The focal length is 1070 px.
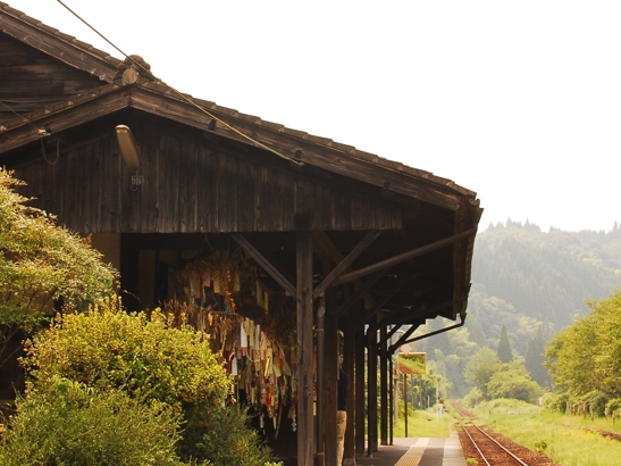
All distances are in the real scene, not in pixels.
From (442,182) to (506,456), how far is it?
19.6m

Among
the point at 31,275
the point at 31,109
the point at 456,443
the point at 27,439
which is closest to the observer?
the point at 27,439

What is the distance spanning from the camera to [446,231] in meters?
16.9

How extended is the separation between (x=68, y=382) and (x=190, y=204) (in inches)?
202

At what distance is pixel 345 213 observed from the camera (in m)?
14.9

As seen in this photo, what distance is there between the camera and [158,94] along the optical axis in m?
14.6

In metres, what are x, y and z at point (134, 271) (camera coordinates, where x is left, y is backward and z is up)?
(2.74, -16.65, -0.59)

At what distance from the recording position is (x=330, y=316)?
19.3 m

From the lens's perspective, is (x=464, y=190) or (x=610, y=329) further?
(x=610, y=329)

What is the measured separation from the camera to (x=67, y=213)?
15159 millimetres

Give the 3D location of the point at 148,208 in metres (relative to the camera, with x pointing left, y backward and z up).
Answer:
(2.27, -14.99, 0.34)

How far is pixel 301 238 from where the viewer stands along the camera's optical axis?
49.5 ft

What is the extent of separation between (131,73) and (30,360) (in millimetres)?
5037

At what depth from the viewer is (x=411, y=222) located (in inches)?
640

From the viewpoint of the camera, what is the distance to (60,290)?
458 inches

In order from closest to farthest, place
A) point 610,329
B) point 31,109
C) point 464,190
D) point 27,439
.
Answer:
point 27,439 < point 464,190 < point 31,109 < point 610,329

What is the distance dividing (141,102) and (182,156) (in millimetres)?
980

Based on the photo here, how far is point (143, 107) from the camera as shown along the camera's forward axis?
1464cm

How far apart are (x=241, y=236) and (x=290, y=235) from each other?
2.12 metres

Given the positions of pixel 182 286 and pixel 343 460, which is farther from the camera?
pixel 343 460

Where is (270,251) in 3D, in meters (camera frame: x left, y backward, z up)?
(0.70, -18.81, -0.33)

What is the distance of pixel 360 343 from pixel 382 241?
8.46m

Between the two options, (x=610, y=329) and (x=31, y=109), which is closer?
(x=31, y=109)
